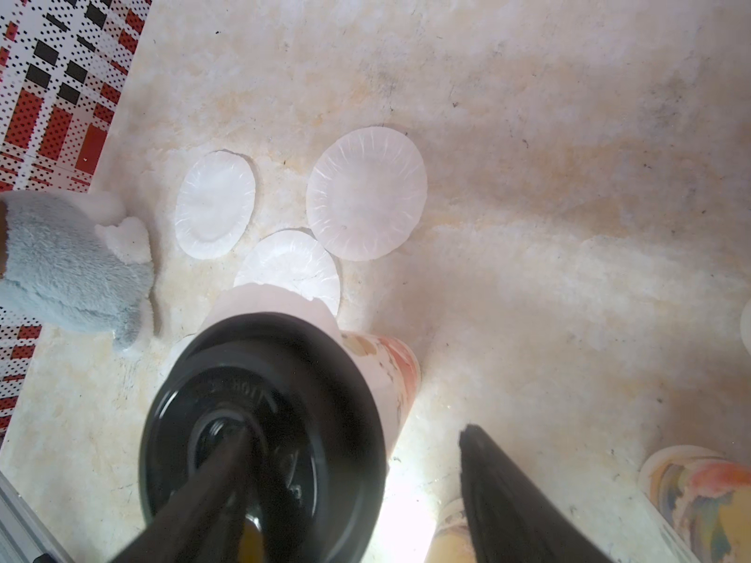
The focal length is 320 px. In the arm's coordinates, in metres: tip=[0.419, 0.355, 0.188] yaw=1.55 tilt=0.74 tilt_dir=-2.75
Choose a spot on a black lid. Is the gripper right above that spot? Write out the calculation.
Black lid: pixel (313, 385)
Going straight down, the gripper lands at: (355, 456)
Gap right in the image ≈ -0.008 m
Gap up in the image ≈ 0.021 m
Image right, in the arm's axes = (cos(yaw), sin(yaw)) = (cos(1.55), sin(1.55)) = (0.021, 1.000)
Image up, in the arm's axes = (-sin(yaw), cos(yaw)) = (-1.000, 0.021)
Move = gap right × image right + gap up × image up = -0.008 × (0.021, 1.000) + 0.021 × (-1.000, 0.021) = (-0.021, -0.008) m
Target = tip + move = (0.419, 0.355) + (-0.021, -0.008) = (0.398, 0.347) m
Distance to move = √((-0.021)² + (-0.008)²) = 0.022 m
Lined up (within 0.02 m)? 0.022 ≥ 0.02, so no
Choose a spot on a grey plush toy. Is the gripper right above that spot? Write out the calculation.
Grey plush toy: pixel (45, 253)
Going straight down, the gripper lands at: (355, 456)
Gap right in the image ≈ -0.335 m
Gap up in the image ≈ 0.108 m
Image right, in the arm's axes = (cos(yaw), sin(yaw)) = (cos(1.55), sin(1.55)) = (0.021, 1.000)
Image up, in the arm's axes = (-sin(yaw), cos(yaw)) = (-1.000, 0.021)
Move = gap right × image right + gap up × image up = -0.335 × (0.021, 1.000) + 0.108 × (-1.000, 0.021) = (-0.115, -0.333) m
Target = tip + move = (0.419, 0.355) + (-0.115, -0.333) = (0.304, 0.022) m
Distance to move = √((-0.115)² + (-0.333)²) = 0.352 m
Lined up (within 0.02 m)? 0.352 ≥ 0.02, so no
